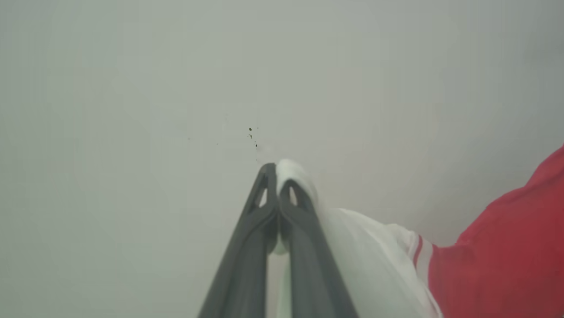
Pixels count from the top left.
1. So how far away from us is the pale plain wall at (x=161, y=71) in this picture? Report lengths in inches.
15.5 inches
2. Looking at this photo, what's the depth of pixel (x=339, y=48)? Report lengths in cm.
41.9 centimeters
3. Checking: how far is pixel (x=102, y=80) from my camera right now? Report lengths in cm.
38.4 centimeters
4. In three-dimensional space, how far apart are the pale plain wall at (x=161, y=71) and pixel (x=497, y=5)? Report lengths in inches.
22.2 inches
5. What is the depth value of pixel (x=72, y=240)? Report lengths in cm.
35.4 centimeters
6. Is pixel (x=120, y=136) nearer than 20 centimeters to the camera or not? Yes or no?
No
